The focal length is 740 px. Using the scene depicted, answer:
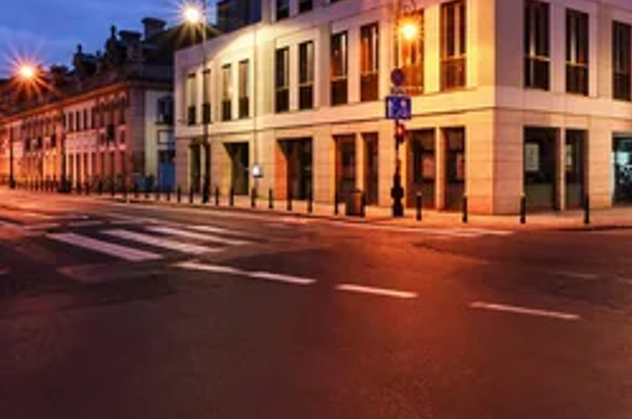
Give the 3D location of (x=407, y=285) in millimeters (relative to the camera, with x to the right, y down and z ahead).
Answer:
(1307, 1056, 10422)

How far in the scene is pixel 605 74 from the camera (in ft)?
91.3

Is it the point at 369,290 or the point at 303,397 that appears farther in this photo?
the point at 369,290

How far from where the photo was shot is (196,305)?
9.37 meters

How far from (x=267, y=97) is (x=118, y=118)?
2575 centimetres

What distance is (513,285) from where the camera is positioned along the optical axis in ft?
33.1

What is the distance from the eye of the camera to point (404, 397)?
5340mm

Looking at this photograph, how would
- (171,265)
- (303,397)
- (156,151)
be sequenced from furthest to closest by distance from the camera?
(156,151) > (171,265) > (303,397)

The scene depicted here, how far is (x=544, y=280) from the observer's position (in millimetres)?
10447

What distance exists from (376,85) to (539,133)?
24.5 feet

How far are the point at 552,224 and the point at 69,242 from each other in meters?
12.5

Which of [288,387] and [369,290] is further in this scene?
[369,290]

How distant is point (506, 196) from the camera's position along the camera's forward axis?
25.0m

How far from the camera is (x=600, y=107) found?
2761 centimetres

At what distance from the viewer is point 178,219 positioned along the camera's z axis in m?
25.3

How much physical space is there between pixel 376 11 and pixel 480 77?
712 cm

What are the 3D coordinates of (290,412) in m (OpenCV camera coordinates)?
(-0.14, 1.35, 5.18)

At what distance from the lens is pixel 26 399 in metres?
5.94

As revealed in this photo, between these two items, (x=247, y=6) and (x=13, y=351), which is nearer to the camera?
(x=13, y=351)

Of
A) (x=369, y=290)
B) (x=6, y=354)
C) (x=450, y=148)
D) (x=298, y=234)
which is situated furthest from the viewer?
(x=450, y=148)

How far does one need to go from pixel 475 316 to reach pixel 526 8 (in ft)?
66.0

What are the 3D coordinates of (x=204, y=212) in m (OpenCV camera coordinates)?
(-4.03, 0.04, 30.16)

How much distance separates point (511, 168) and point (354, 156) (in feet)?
30.1
